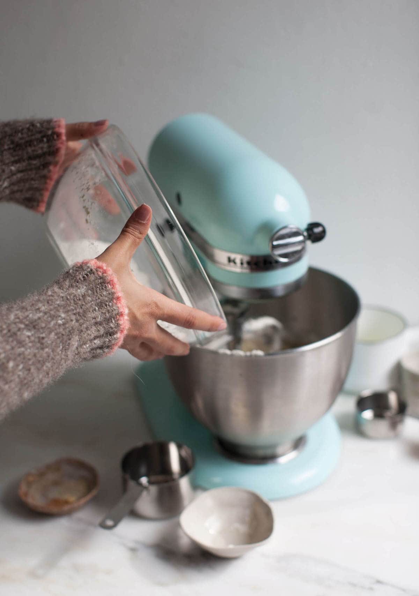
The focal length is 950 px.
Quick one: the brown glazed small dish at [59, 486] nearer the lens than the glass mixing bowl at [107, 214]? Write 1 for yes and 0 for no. 0
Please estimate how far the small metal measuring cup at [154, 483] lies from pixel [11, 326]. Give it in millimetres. 342 mm
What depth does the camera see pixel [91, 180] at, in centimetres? 92.0 cm
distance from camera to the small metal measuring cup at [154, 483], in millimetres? 1086 mm
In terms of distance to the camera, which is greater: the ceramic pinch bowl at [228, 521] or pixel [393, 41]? Pixel [393, 41]
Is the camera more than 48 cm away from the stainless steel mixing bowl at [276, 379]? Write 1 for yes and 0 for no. 1
